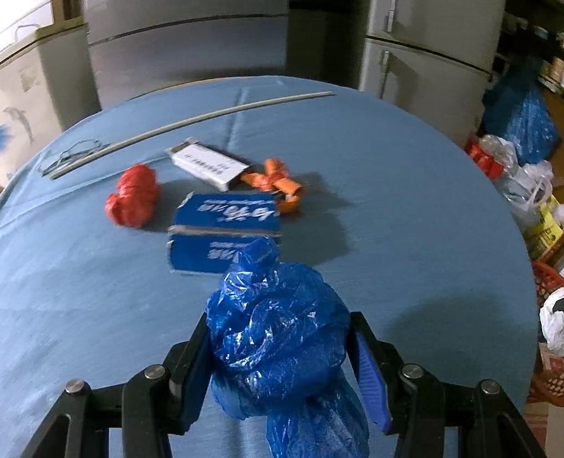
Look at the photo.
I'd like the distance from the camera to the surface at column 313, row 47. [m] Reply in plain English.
The depth is 1.21 m.
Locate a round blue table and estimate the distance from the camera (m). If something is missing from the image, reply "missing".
column 53, row 298, 0.20 m
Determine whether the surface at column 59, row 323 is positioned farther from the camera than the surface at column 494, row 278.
no
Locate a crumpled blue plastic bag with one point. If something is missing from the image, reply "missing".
column 276, row 344
